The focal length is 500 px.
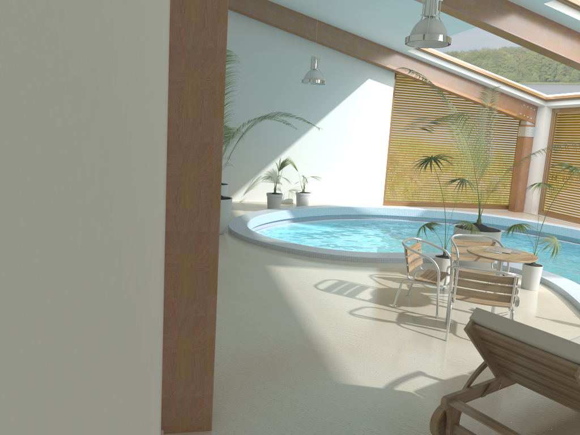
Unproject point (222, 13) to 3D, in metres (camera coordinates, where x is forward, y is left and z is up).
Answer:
(2.67, 0.36, 1.08)

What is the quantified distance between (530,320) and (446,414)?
2.90 m

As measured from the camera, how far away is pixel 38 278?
251mm

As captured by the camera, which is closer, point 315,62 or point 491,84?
point 315,62

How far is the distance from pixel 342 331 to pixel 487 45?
18.0 metres

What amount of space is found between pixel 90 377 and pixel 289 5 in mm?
12863

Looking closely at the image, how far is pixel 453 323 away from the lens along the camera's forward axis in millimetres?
5186

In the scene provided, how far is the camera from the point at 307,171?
13553mm

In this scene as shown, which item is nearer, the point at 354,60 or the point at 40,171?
the point at 40,171

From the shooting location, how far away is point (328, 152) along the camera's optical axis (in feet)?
44.6

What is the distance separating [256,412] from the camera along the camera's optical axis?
10.8 feet

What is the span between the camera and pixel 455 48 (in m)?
19.9

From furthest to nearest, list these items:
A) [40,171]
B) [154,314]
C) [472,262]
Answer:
[472,262], [154,314], [40,171]

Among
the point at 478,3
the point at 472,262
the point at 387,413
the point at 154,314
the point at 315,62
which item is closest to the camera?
the point at 154,314

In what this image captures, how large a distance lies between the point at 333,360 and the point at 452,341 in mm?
1277

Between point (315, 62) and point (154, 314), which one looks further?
point (315, 62)

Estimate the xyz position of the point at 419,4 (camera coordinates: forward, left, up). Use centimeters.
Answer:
(961, -249, 408)

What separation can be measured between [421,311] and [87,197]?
17.9ft

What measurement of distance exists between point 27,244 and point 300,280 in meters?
6.23

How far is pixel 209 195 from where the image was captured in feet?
9.25

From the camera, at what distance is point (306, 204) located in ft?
42.9

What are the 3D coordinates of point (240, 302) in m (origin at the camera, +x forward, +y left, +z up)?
(5.41, 0.53, -0.92)

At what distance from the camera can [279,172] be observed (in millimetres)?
13396
